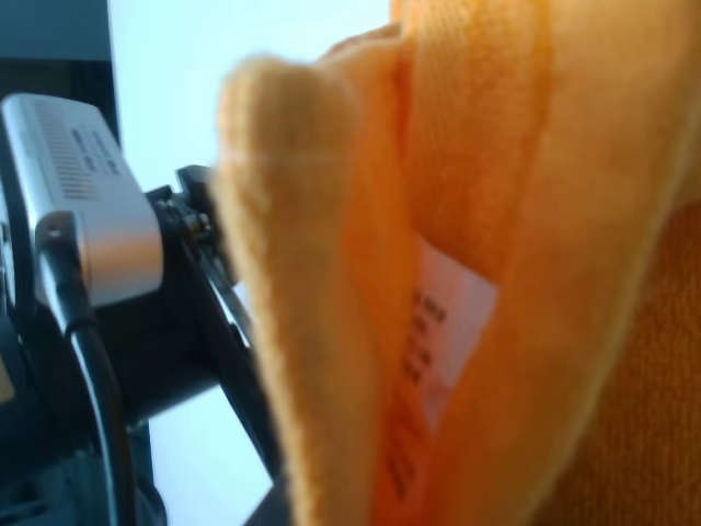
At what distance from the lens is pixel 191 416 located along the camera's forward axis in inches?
19.82

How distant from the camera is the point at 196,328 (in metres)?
0.225

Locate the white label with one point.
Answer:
(438, 329)
